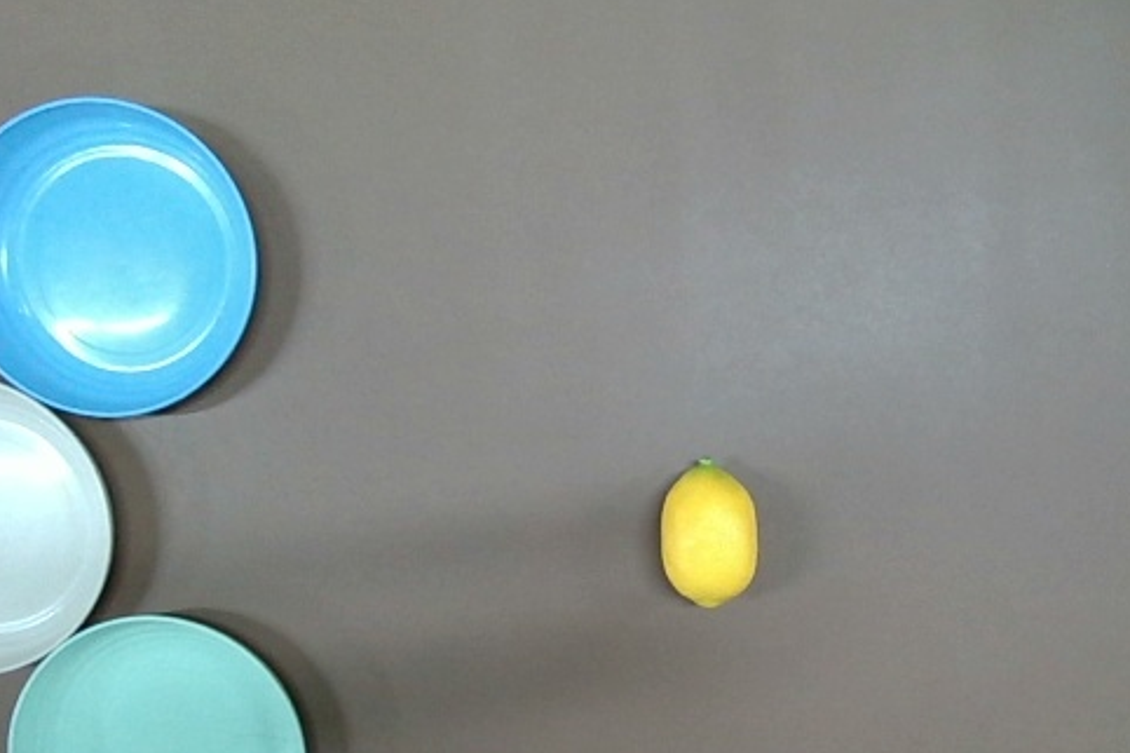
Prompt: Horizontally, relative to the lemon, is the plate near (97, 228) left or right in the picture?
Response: left

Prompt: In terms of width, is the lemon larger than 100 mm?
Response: nope

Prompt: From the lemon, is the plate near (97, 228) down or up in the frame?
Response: up

